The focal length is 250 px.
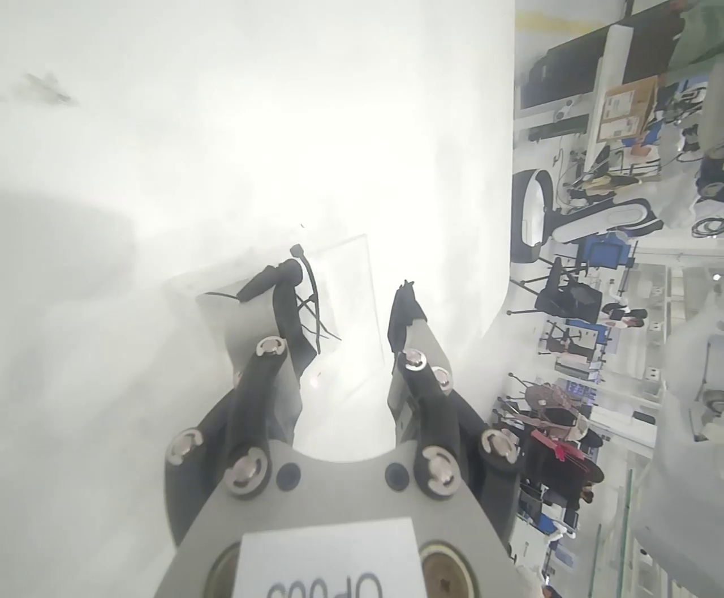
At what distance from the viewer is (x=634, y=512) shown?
3510 mm

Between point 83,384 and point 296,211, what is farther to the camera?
point 296,211

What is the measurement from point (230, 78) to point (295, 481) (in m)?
0.167

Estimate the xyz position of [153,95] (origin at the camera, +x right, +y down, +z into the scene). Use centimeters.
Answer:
(-8.0, -8.3, 10.4)

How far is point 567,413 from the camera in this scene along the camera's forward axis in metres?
3.078

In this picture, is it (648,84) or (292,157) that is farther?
(648,84)

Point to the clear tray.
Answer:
(362,295)

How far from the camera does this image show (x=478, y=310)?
41.4 cm

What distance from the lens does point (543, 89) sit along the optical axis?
2.104 m

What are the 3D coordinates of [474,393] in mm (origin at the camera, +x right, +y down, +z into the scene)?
(1371, 1044, 2747)

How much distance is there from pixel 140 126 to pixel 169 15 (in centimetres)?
4.7

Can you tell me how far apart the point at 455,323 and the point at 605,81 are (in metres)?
1.755

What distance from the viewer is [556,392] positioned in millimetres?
3184

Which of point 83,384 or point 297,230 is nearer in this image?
point 83,384

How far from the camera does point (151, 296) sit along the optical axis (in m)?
0.115

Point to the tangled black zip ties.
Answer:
(313, 298)

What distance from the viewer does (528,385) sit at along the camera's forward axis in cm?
362.7

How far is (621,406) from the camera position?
414.3cm

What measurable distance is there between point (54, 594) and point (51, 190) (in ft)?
0.555
